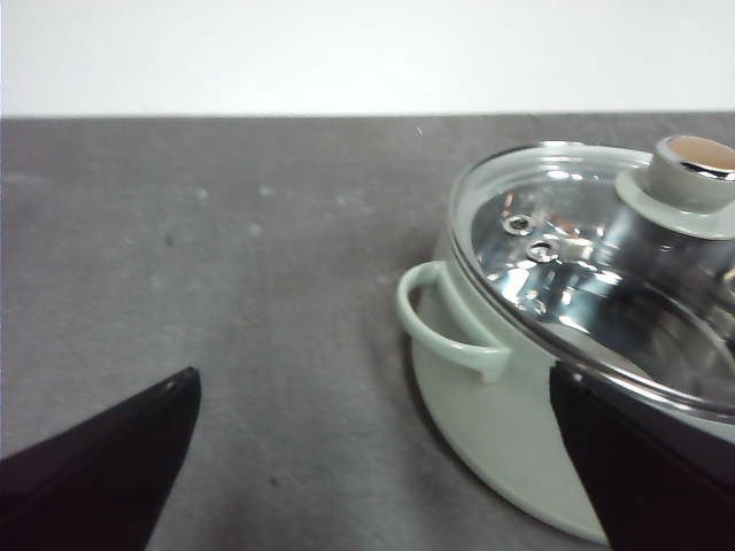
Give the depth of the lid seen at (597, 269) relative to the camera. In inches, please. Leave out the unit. 16.4
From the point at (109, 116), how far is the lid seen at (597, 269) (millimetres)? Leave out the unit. 602
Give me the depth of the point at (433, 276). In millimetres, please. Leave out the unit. 297
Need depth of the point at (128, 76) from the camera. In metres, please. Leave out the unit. 0.651
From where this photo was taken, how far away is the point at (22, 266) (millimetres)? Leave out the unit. 434
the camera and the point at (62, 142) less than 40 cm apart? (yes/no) No
